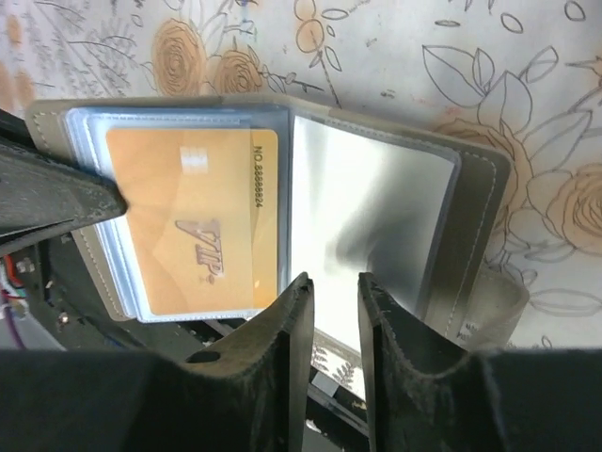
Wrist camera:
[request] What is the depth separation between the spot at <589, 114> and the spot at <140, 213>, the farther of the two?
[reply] 4.7cm.
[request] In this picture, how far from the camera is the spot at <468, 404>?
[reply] 4.0cm.
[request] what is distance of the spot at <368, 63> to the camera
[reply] 14.0cm.
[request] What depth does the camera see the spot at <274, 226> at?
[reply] 15.6cm.
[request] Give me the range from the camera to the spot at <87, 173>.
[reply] 14.1cm.
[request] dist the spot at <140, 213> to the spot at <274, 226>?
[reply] 4.7cm.
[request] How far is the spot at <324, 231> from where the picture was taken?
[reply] 14.9cm.
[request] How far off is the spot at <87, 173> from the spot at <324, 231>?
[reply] 8.2cm.
